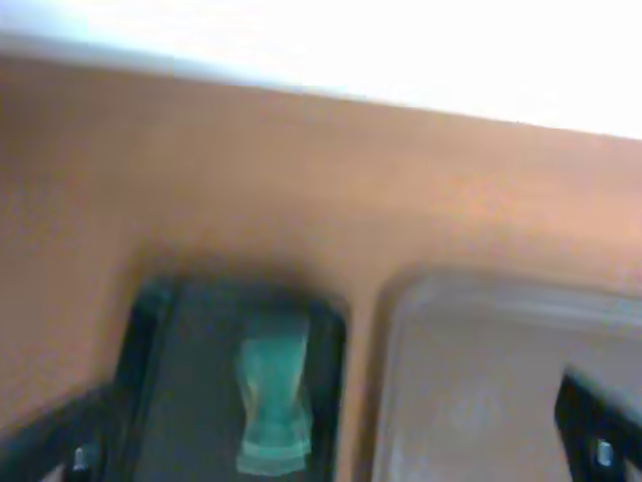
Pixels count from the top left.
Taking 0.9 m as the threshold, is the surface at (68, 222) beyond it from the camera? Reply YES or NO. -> NO
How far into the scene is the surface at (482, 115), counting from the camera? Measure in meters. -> 0.470 m
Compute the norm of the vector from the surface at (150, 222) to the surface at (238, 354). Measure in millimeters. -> 163 mm
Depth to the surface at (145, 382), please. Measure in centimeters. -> 39.3 cm
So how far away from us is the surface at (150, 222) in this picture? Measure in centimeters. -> 44.7 cm
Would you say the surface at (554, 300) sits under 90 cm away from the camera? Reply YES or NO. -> YES
